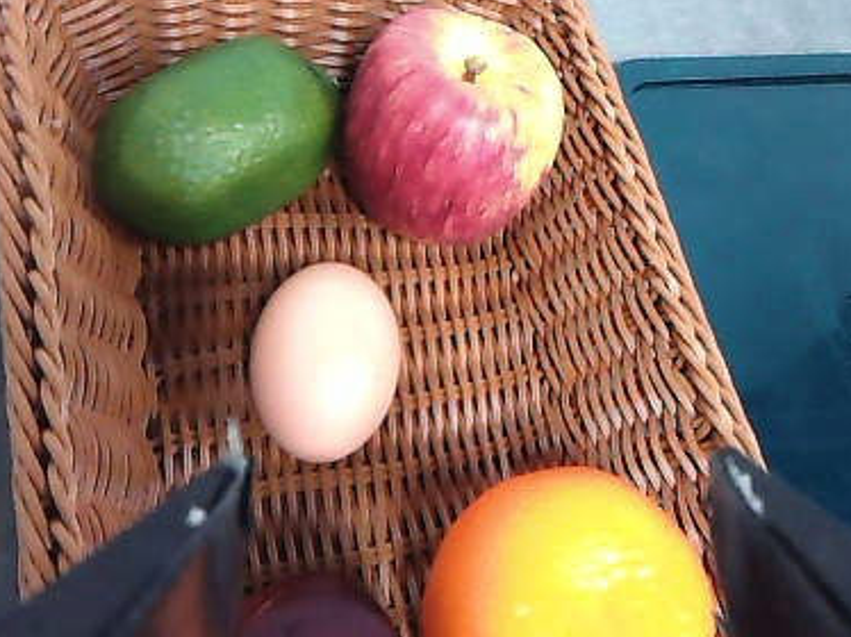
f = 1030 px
Locate the basket with one point.
=> (53, 280)
Give the pixel coordinates of the egg.
=> (324, 360)
At which pixel can you see a green fruit, and how far away, in centimetres?
=> (217, 135), 30.2 cm
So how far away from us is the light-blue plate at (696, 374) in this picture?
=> not in this picture
